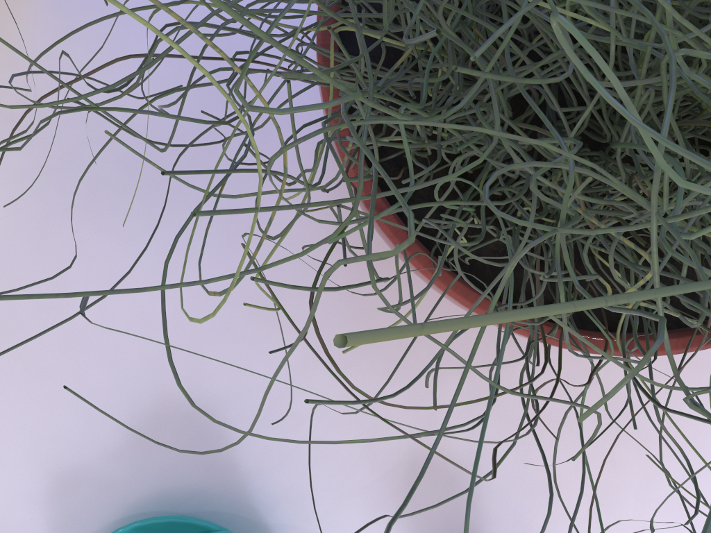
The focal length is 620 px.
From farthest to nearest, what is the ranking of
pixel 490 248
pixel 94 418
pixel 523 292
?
pixel 94 418 → pixel 490 248 → pixel 523 292

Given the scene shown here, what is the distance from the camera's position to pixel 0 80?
1.09 ft

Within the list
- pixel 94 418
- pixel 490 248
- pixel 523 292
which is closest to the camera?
pixel 523 292

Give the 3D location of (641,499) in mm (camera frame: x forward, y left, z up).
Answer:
(331, -154, -125)

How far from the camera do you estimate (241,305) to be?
0.33 meters

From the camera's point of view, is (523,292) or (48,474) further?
(48,474)

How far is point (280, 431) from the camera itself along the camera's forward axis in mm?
332

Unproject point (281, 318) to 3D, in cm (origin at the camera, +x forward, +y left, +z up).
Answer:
(33, 4, -3)

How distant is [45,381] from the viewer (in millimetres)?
331

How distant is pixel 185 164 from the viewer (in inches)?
13.0

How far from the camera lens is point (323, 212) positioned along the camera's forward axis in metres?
0.33

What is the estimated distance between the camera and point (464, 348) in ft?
1.09

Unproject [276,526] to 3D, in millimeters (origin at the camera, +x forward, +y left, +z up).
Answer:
(332, 43, -140)

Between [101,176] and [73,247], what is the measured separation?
4 centimetres

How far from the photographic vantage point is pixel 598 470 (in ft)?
1.09

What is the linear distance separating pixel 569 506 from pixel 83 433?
0.26 m

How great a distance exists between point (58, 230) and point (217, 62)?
0.41 feet

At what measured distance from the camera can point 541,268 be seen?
9.2 inches

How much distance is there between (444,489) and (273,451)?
94 millimetres

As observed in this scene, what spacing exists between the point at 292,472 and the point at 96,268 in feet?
0.50

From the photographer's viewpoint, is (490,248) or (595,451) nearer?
(490,248)

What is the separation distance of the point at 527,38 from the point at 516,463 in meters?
0.22

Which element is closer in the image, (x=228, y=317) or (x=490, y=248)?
(x=490, y=248)
